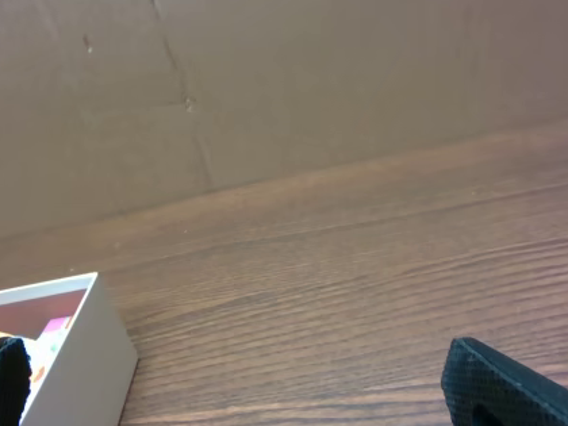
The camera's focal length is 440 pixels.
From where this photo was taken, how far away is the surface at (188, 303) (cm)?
41.9
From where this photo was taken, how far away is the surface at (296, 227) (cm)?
50.2
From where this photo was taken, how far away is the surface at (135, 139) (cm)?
58.8
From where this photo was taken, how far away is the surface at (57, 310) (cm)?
33.6
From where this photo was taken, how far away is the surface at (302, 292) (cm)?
40.3
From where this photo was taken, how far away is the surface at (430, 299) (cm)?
36.5
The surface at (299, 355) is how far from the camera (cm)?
33.9
